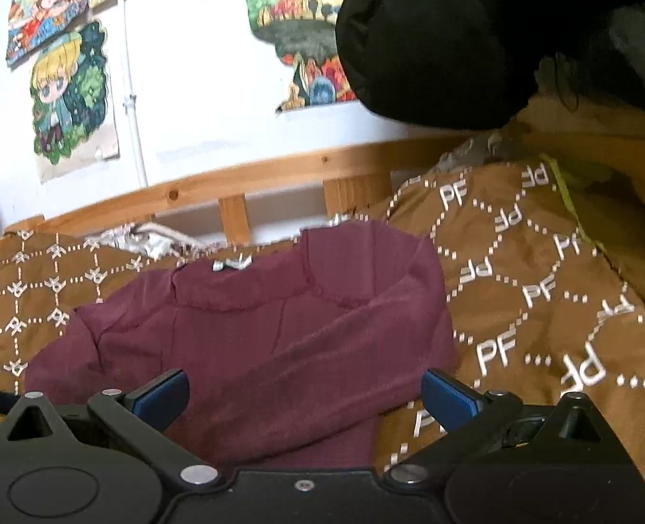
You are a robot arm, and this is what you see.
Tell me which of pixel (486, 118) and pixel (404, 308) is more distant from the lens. pixel (486, 118)
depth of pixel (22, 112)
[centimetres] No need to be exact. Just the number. 61
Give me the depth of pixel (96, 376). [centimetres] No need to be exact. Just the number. 31
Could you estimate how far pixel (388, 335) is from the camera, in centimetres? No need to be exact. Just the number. 28
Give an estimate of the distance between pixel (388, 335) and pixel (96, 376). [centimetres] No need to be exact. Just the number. 30
